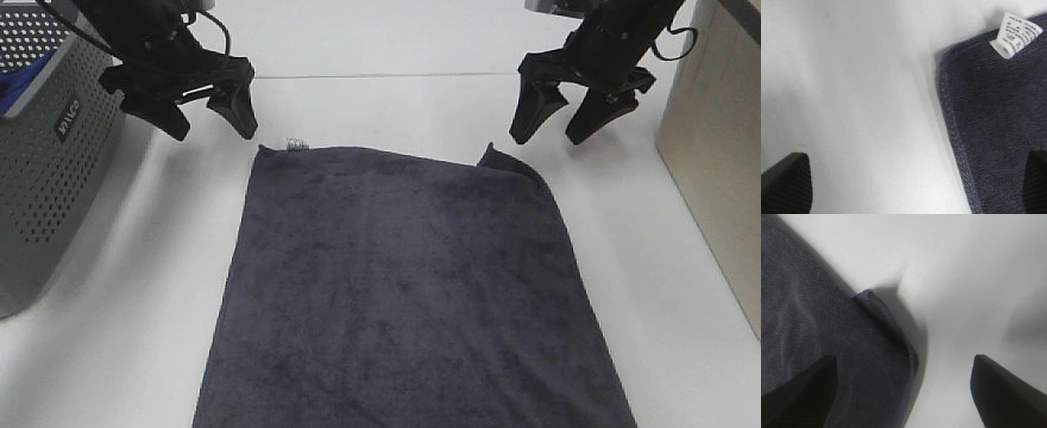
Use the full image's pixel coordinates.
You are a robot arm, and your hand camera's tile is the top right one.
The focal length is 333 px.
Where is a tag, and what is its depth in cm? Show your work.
Location: (1015, 34)
Opposite edges: (1004, 58), (1025, 19)
Size in the image = sqrt((1025 - 1004)^2 + (58 - 19)^2) = 44 px
Actual size ≈ 2.3 cm
Distance = focal length * actual size / size in the image = 333 * 2.3 / 44 = 17.4 cm
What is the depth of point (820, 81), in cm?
16.6
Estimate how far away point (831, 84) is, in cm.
16.7
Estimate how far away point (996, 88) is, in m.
0.190
